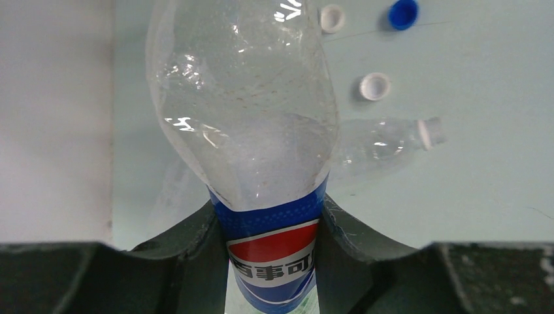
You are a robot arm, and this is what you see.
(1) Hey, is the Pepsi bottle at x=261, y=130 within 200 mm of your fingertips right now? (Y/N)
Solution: Y
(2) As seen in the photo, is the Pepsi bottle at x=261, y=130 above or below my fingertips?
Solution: above
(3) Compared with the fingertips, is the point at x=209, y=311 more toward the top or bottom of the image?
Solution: bottom
